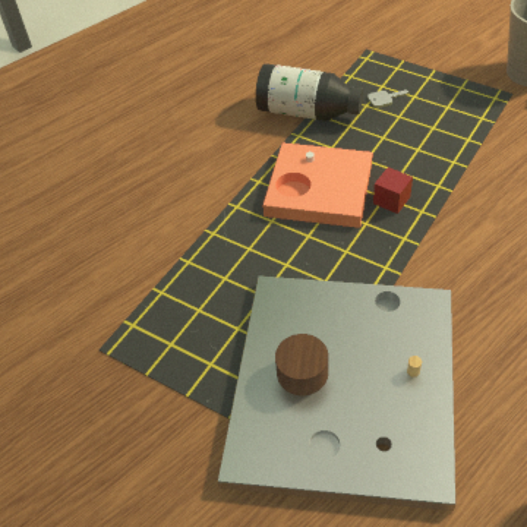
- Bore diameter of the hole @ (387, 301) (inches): 0.9
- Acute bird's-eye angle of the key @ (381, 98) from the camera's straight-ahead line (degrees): 76
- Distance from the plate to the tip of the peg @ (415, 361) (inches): 0.6
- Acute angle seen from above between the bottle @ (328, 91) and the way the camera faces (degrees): 68
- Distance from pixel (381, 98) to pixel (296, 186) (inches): 7.2
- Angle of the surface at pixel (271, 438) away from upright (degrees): 90
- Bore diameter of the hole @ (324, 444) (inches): 1.0
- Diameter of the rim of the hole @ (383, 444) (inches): 0.5
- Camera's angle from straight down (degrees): 40
